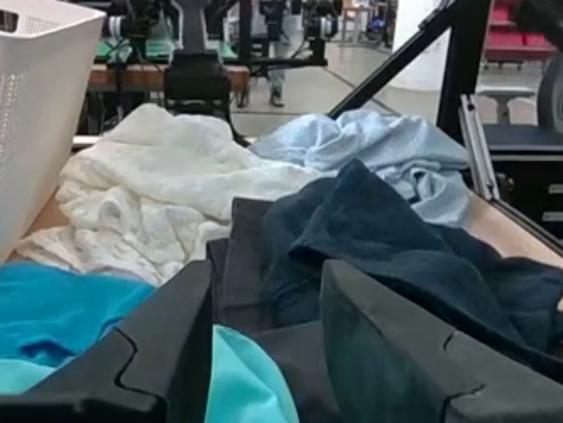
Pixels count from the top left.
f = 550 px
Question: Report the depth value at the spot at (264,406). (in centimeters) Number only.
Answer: 17.2

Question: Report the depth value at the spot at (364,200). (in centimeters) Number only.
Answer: 40.9

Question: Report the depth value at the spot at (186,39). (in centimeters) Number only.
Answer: 72.2

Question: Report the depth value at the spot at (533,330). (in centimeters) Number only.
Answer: 39.1

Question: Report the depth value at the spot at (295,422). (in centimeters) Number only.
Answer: 18.3

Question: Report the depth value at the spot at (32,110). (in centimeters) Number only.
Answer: 42.3

